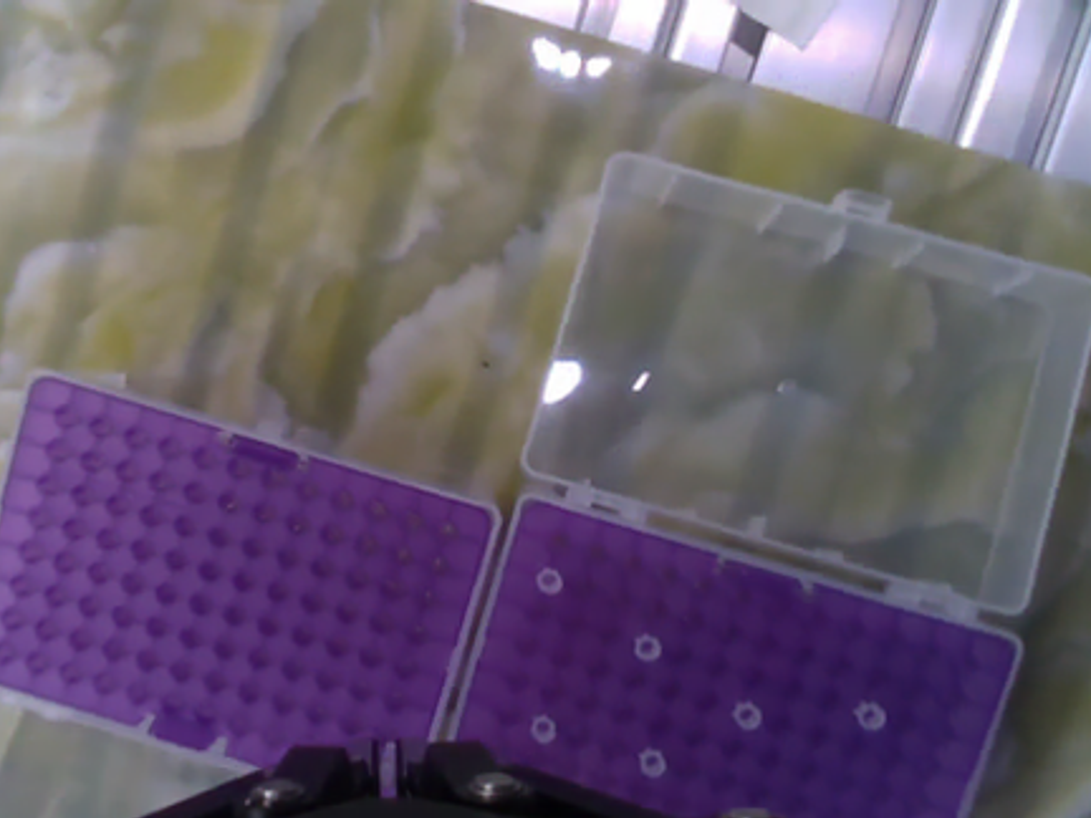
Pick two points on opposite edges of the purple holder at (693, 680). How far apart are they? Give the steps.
Actual span ≈ 12.1 cm
Opposite edges: (477, 644), (971, 792)
Apparent span = sqrt((971 - 477)^2 + (792 - 644)^2) = 516 px
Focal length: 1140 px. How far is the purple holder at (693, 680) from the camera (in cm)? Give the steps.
Depth = focal length * actual span / apparent span = 1140 * 12.1 / 516 = 26.7 cm
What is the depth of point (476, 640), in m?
0.28
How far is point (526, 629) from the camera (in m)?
0.28
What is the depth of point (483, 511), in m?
0.28
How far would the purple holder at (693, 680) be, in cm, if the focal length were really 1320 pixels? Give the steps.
Depth = focal length * actual span / apparent span = 1320 * 12.1 / 516 = 31.0 cm
